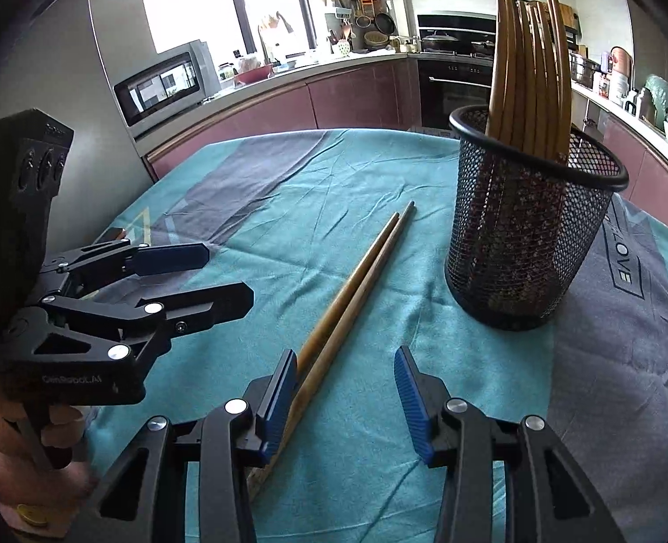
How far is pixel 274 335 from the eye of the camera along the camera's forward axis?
15.4 cm

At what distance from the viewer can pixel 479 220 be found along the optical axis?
109 mm

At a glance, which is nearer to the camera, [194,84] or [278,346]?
[278,346]

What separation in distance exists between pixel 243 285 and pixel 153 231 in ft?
0.840

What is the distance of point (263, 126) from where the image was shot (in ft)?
2.766

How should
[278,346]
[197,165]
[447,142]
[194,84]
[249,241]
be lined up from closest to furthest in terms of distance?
[278,346] < [249,241] < [447,142] < [197,165] < [194,84]

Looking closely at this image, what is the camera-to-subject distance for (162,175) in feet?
1.955

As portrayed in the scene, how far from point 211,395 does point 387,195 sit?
0.206 metres

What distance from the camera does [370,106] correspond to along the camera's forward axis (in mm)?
1485

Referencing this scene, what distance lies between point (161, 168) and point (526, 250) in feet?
2.558

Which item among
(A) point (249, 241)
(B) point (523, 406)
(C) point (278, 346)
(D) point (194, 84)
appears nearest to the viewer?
(B) point (523, 406)

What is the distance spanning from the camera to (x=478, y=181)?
0.322 feet

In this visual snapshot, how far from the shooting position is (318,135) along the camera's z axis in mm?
342

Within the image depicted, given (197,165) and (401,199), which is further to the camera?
(197,165)

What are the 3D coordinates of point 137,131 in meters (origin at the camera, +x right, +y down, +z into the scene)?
(-0.634, -0.462, 0.620)

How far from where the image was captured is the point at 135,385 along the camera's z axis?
6.7 cm

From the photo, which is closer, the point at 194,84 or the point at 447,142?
the point at 447,142

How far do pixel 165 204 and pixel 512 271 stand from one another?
411 millimetres

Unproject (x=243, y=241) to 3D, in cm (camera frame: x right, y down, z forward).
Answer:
(-7.7, -2.6, 22.3)

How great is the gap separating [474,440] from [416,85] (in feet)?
8.171

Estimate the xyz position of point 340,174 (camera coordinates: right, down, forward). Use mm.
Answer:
(6, -102, 274)

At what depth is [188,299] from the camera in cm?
10.5

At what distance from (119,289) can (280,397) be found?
0.249 meters
